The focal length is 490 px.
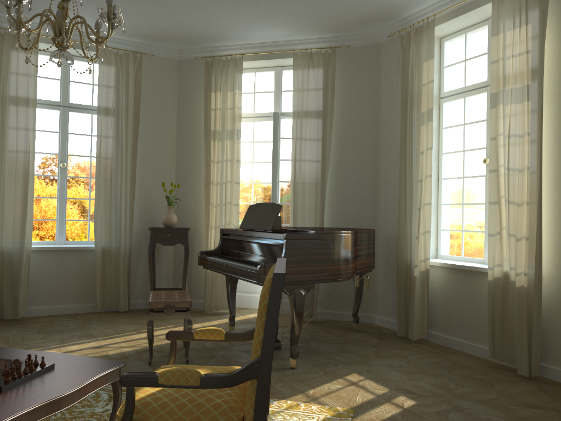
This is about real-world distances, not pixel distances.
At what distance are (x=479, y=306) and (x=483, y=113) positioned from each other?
6.55 feet

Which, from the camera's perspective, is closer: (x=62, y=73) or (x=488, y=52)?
(x=488, y=52)

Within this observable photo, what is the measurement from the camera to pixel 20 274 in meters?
5.69

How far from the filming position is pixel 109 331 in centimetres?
533

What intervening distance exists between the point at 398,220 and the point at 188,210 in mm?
2962

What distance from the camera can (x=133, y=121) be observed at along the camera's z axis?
6.46m

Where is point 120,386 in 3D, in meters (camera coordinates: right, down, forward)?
(-0.85, 0.94, 2.59)

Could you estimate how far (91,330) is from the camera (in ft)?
17.6

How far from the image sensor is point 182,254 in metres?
6.82

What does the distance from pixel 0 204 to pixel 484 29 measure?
18.9 ft

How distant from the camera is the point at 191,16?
18.5 feet

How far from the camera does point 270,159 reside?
6.82m

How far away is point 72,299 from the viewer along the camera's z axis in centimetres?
623

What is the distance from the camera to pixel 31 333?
5.16 metres

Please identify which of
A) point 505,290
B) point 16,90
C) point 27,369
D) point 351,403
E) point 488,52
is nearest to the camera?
point 27,369

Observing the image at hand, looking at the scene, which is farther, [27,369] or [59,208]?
[59,208]

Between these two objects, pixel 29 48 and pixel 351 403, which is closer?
pixel 29 48

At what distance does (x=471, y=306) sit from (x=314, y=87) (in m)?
3.22

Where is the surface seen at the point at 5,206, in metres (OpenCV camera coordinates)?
(-3.27, -0.05, 5.77)

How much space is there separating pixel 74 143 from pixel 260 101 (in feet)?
8.50

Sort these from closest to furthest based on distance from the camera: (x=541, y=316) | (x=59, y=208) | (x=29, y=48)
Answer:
(x=29, y=48)
(x=541, y=316)
(x=59, y=208)

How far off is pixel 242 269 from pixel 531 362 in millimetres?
2549

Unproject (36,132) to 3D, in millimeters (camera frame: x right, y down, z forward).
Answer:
(-3168, -1008, 6320)
